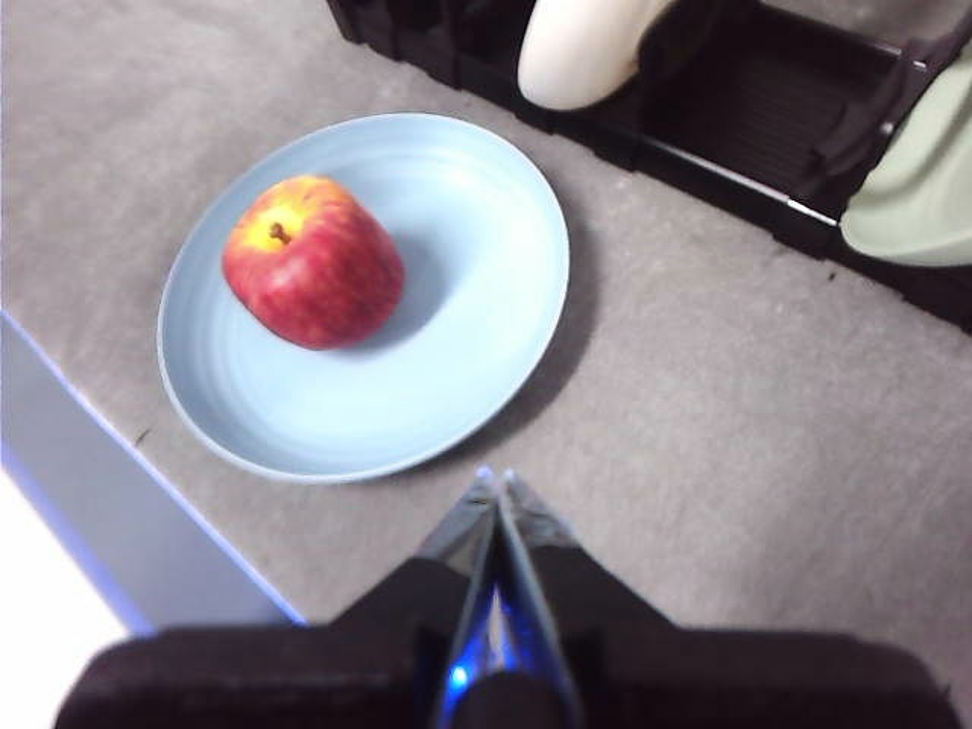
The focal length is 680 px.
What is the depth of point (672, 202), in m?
0.336
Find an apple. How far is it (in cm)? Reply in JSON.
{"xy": [312, 265], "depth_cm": 27.7}
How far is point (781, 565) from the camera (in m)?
0.256
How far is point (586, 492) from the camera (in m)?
0.281
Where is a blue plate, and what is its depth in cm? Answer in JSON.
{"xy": [471, 213], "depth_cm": 34.9}
